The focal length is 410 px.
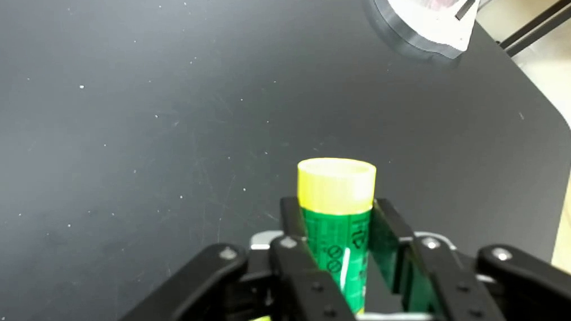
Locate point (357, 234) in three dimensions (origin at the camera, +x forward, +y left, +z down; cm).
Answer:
(16.1, -2.8, 2.9)

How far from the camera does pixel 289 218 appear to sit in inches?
5.76

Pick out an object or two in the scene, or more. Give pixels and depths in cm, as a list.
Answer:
- paper glue (336, 245): 15.9 cm

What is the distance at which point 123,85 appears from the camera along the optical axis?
0.330 m

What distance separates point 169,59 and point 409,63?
33.2cm

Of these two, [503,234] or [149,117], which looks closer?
[149,117]

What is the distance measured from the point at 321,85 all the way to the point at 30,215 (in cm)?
30.6

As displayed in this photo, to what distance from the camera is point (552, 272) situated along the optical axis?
0.113 metres

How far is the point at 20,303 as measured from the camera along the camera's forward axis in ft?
0.768

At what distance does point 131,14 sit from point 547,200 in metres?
0.581

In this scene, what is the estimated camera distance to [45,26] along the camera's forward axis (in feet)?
1.041

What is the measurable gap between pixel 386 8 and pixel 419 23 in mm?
51

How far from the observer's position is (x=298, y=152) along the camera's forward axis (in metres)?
0.396

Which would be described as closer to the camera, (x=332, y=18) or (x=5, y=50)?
(x=5, y=50)

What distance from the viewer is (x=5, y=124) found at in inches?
10.70

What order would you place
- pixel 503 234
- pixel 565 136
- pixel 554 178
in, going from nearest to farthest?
pixel 503 234 < pixel 554 178 < pixel 565 136

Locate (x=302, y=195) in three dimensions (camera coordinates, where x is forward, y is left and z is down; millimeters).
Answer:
(164, -6, 14)

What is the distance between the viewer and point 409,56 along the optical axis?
1.861ft
